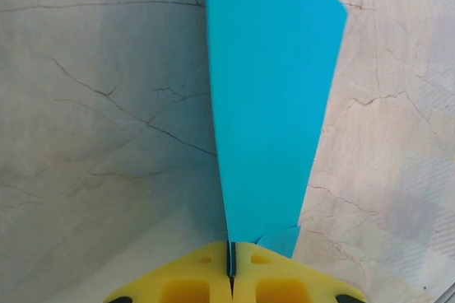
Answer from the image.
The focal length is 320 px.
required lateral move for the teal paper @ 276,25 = Right.
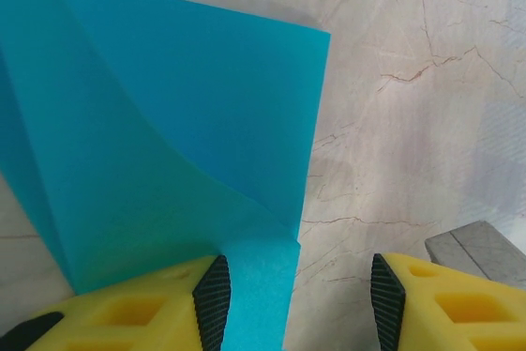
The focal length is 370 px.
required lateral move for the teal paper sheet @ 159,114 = Left.
